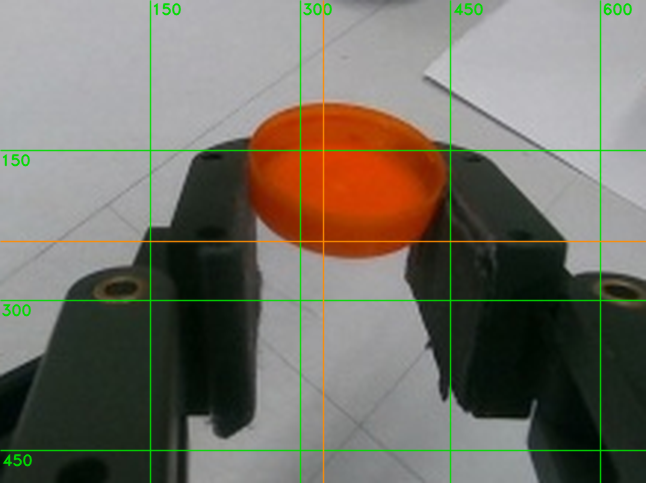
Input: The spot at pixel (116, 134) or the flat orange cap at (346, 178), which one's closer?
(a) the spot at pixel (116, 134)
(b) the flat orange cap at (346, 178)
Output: b
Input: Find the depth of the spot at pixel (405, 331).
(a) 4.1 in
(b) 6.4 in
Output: b
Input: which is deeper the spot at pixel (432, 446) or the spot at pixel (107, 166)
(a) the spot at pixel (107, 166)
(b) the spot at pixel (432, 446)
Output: a
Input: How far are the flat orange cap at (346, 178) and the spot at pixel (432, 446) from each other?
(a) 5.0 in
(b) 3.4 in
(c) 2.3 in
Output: b
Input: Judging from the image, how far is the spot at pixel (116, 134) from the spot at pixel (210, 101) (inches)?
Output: 1.2 in
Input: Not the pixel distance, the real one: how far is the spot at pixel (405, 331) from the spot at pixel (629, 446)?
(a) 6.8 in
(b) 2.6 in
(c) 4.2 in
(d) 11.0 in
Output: c
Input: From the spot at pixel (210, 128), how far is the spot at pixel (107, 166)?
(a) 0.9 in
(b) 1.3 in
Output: b
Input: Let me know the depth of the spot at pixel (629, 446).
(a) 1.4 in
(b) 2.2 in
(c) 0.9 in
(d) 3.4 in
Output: b
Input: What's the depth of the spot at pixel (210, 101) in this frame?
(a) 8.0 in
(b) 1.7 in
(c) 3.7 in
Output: a
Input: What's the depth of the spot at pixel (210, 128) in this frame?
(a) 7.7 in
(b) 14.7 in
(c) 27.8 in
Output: a
